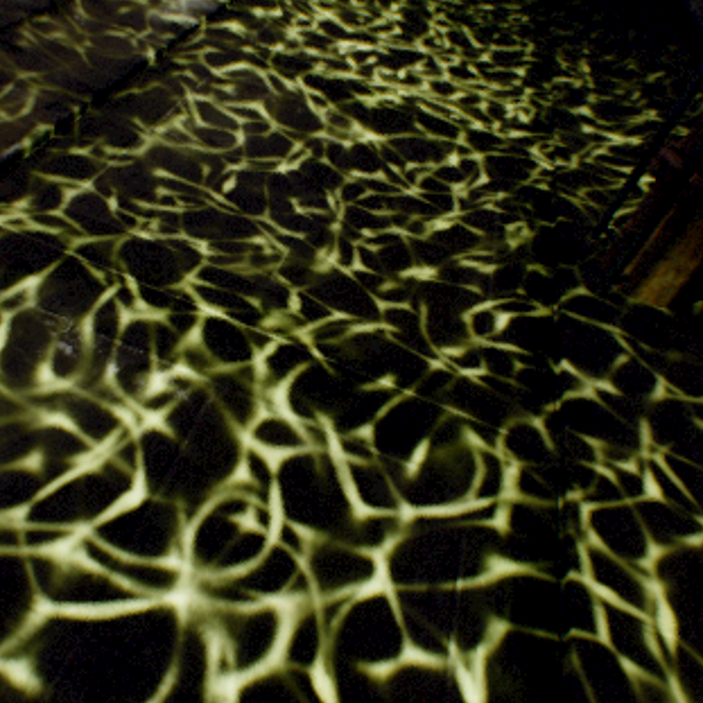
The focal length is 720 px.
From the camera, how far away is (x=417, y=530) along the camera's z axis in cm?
488

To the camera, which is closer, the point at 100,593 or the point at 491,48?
the point at 100,593

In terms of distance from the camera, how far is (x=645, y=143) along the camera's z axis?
1015 centimetres

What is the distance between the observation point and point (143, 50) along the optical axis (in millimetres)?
8088

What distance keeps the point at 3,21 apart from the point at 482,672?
7.33m

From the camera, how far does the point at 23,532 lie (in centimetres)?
397

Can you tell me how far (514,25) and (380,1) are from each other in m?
2.95

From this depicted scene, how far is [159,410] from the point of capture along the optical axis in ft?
15.9

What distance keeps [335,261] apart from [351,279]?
27cm

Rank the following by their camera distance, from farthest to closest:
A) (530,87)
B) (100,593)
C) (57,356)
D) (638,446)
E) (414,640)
1. (530,87)
2. (638,446)
3. (57,356)
4. (414,640)
5. (100,593)

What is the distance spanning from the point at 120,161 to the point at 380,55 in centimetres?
591

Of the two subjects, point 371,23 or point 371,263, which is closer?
point 371,263

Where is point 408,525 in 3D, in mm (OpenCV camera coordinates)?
(336, 1104, 4891)

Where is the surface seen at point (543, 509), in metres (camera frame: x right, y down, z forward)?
(1.25, 1.04, 5.20)

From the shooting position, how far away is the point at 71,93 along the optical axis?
6883 mm

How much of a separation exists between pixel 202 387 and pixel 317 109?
5.03m

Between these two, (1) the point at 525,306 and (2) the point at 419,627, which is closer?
(2) the point at 419,627

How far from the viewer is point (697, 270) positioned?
694cm

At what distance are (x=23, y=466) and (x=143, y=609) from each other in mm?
1138

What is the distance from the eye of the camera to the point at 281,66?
922 cm

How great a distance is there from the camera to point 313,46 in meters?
10.5

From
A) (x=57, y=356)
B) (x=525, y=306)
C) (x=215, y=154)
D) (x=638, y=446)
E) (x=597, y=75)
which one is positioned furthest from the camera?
(x=597, y=75)

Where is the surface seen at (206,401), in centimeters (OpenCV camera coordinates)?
(-102, 33, 498)
